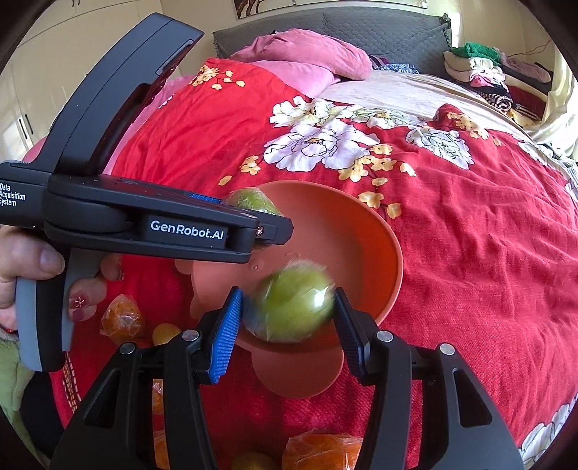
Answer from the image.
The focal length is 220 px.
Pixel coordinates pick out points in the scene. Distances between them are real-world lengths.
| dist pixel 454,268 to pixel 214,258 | 159 mm |
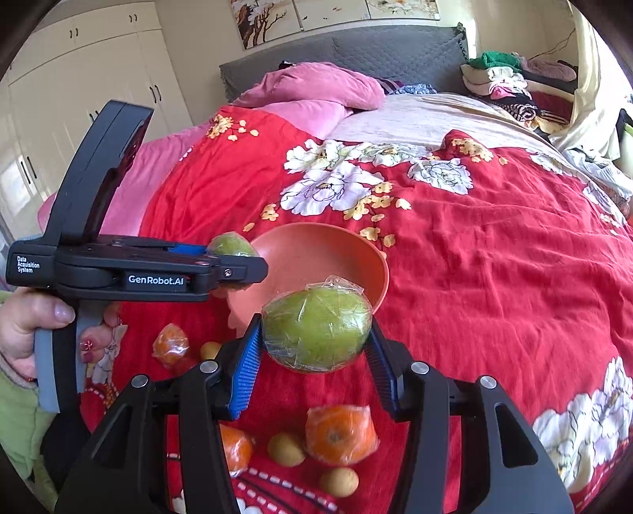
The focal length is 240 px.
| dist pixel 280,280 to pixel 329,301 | 151 mm |
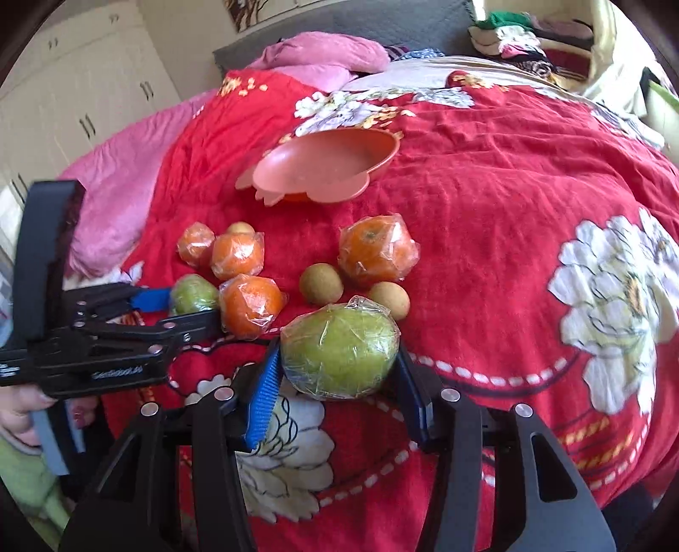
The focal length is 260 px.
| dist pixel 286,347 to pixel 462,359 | 78 mm |
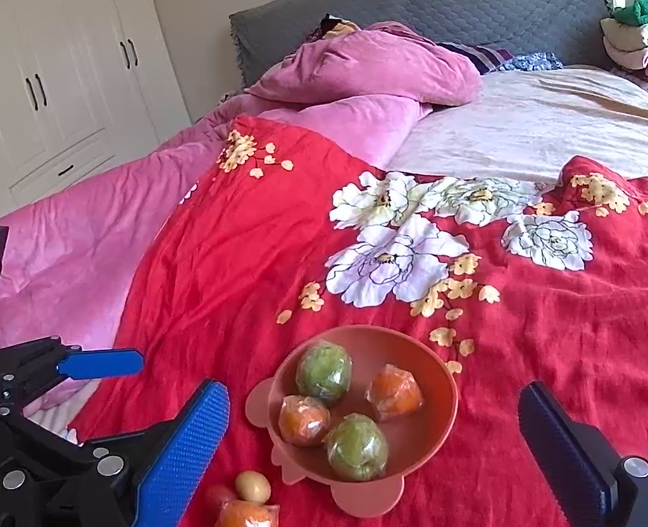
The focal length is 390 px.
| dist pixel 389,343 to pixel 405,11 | 1949 mm |
